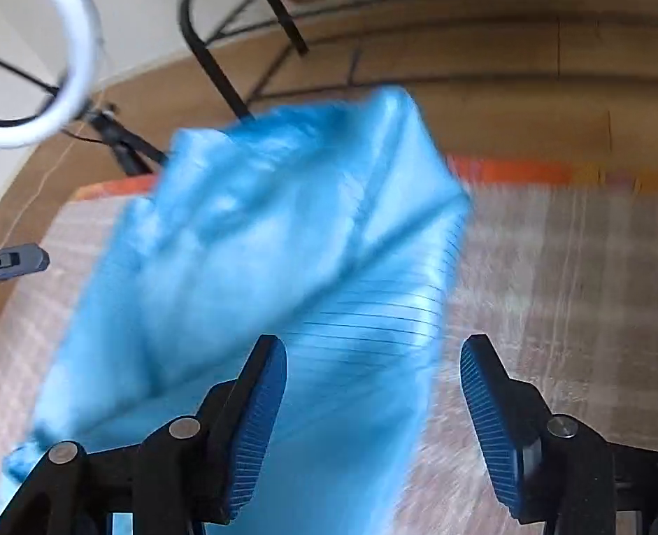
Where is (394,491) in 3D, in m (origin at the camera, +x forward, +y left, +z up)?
(0.152, -0.023, -0.089)

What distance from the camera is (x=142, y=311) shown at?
278mm

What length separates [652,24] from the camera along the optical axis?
58.3cm

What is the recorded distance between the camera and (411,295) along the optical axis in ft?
0.59

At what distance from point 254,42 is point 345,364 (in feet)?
4.57

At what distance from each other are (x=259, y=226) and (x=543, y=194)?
160 millimetres

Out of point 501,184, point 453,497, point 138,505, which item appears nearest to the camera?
point 138,505

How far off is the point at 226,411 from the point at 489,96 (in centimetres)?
75.6

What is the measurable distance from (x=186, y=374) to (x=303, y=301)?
0.280ft

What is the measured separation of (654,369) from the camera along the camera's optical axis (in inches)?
5.17

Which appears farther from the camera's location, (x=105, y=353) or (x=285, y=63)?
(x=285, y=63)

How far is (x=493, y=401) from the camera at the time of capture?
0.08 m

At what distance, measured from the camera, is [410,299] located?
18.0cm

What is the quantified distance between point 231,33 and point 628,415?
0.96 meters

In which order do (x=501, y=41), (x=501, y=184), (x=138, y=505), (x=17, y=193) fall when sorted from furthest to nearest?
1. (x=17, y=193)
2. (x=501, y=41)
3. (x=501, y=184)
4. (x=138, y=505)

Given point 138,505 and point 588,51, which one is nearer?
point 138,505

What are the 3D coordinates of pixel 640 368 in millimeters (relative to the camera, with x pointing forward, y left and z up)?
(134, -122, -43)

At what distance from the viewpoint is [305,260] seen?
23.1cm

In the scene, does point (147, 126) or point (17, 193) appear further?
point (17, 193)

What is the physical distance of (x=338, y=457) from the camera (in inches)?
6.46

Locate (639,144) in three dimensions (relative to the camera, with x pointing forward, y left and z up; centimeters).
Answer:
(51.1, -47.1, 18.2)

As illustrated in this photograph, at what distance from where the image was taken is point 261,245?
24.5 centimetres

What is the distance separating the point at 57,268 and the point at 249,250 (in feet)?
1.08
